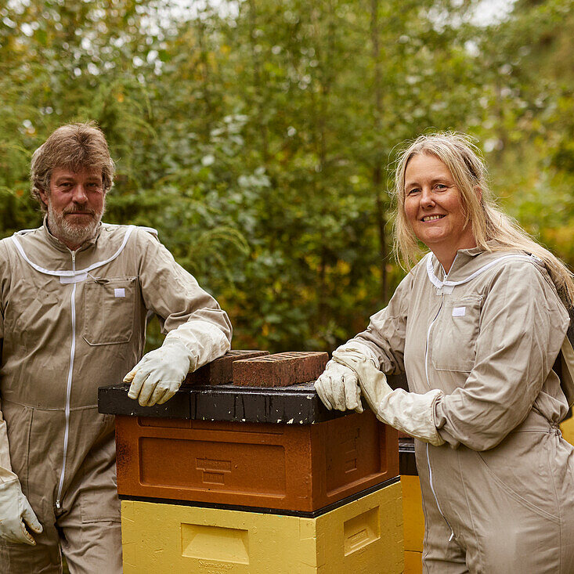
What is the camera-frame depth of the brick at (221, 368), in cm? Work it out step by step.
Opposite edges: (184, 384), (268, 352)
Actual size parallel to the image plane ≈ 27.6 cm
Size in the image = sqrt((268 - 184)^2 + (384 - 352)^2) = 90 px
Focal length ≈ 750 px
Depth = focal length * actual size / size in the image = 750 * 27.6 / 90 = 230.0 cm
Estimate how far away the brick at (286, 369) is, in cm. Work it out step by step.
Opposite edges: (233, 373), (325, 366)
Actual size parallel to the image plane ≈ 27.1 cm
Size in the image = sqrt((325 - 233)^2 + (373 - 366)^2) = 92 px
Depth = focal length * actual size / size in the image = 750 * 27.1 / 92 = 220.9 cm
